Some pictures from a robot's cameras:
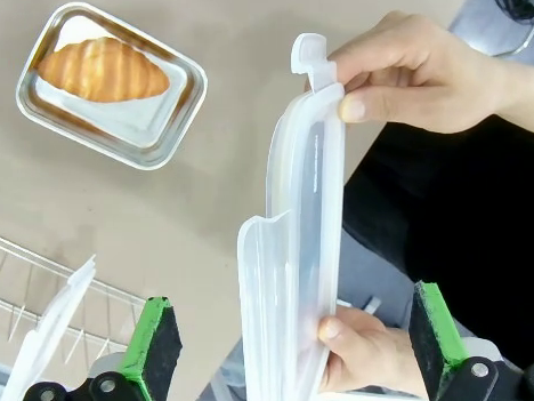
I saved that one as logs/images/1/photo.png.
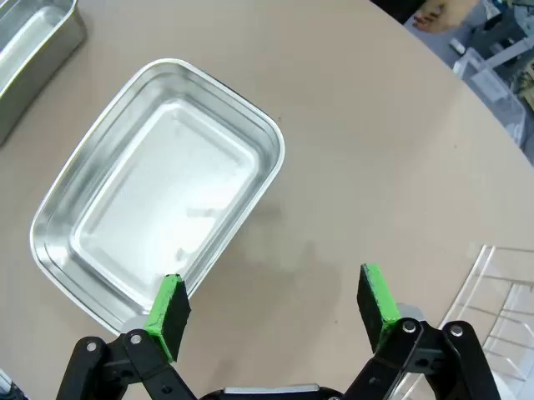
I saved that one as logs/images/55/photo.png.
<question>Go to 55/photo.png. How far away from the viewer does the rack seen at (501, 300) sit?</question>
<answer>0.283 m</answer>
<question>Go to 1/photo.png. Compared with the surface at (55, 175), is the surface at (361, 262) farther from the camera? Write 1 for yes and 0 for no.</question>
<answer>1</answer>
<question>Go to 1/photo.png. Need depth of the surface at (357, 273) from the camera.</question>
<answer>1.952 m</answer>
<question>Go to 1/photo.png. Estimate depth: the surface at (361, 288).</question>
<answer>2.000 m</answer>
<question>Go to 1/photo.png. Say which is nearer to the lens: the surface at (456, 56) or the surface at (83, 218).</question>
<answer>the surface at (456, 56)</answer>
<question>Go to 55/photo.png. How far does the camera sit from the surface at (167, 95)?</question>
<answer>0.249 m</answer>
